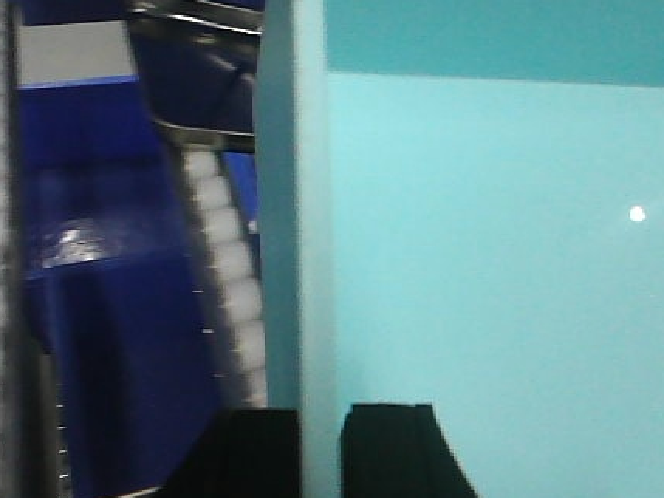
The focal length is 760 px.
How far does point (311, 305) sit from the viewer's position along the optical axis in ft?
0.356

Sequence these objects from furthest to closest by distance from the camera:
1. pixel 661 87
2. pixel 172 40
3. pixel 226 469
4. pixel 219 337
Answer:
1. pixel 172 40
2. pixel 219 337
3. pixel 661 87
4. pixel 226 469

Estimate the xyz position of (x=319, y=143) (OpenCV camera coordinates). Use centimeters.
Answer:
(-0.2, -1.6, 11.4)

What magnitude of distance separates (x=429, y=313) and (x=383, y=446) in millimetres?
118

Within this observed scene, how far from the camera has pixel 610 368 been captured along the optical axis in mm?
215

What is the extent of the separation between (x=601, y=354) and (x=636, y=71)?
0.310ft

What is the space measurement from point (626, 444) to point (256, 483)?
14.7 centimetres

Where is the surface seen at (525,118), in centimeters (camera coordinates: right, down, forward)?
(6.0, -4.1, 23.9)

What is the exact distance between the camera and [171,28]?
649 millimetres

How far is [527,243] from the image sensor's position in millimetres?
221

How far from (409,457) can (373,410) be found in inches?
0.41

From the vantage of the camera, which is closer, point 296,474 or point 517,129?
point 296,474

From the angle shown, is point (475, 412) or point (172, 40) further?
point (172, 40)

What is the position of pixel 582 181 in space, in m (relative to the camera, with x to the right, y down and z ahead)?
(0.074, -0.020, 0.229)

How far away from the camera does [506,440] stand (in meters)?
0.203

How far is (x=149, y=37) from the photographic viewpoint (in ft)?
2.094

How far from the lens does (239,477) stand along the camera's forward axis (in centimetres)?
9.3

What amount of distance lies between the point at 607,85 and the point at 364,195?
90 mm

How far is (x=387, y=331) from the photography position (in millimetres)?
212

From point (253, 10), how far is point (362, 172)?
481 mm

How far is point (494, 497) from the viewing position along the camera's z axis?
19.5cm

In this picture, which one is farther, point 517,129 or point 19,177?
point 19,177

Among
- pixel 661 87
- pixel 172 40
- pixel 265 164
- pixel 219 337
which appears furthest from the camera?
pixel 172 40
